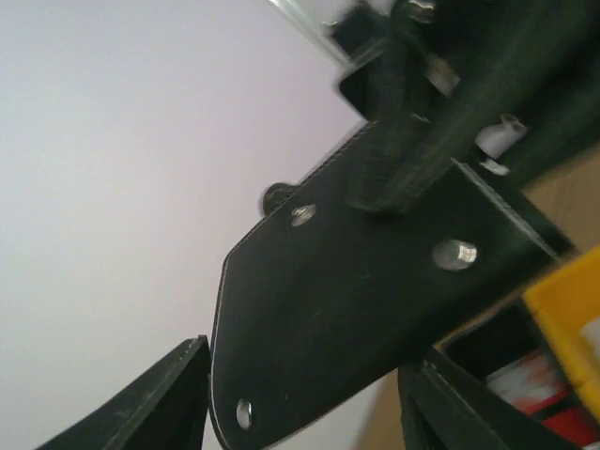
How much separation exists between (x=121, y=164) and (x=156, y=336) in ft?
0.872

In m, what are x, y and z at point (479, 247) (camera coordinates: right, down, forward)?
(0.037, 0.005, 0.076)

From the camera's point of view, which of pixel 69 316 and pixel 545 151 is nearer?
pixel 545 151

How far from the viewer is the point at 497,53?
3.11 inches

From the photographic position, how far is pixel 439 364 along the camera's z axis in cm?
7.4

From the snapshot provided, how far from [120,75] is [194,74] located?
0.122 m

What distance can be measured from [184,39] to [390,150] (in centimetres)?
68.6

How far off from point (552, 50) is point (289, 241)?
8.8 cm

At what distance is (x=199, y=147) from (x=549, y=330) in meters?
0.547

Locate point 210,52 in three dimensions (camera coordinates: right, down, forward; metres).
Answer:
(-0.165, -0.319, 0.679)

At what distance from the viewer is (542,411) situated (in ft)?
1.217

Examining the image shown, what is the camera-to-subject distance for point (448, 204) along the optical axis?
0.280 ft

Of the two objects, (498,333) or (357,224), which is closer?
(357,224)

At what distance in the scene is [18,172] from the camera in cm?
50.7

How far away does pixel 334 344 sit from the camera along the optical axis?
0.302ft

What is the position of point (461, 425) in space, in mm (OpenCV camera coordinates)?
(27, 34, 61)

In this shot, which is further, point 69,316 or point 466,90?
point 69,316

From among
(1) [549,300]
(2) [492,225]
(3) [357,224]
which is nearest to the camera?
(2) [492,225]

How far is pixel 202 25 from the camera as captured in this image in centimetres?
68.4

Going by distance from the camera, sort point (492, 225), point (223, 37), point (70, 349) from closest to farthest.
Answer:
point (492, 225), point (70, 349), point (223, 37)

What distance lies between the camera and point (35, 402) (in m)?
0.452

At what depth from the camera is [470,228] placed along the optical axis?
0.079 metres

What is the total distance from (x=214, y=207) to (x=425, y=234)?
0.553 m
